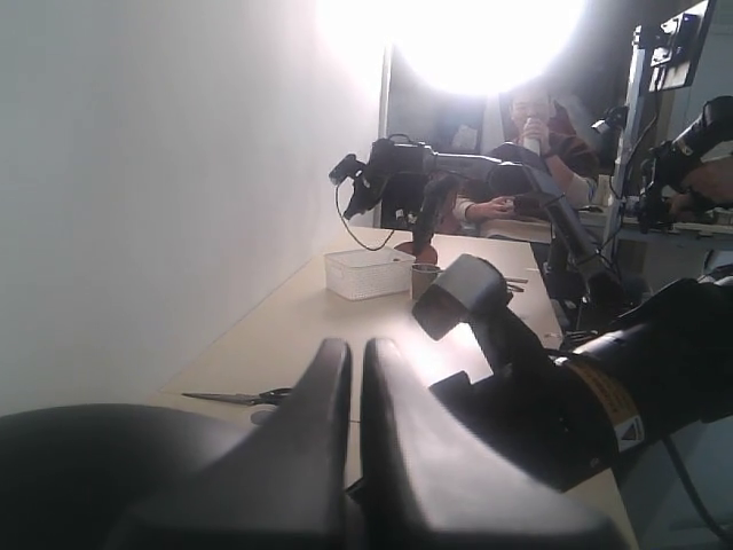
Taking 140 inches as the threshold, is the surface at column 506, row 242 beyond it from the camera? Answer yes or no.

No.

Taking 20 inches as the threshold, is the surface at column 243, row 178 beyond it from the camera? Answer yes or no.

Yes.

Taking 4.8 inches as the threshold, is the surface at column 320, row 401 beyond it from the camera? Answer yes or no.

No.

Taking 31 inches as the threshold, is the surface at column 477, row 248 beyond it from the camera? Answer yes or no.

Yes.

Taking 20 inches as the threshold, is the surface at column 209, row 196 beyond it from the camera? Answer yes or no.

Yes.

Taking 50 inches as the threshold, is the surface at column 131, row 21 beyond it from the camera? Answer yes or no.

No.

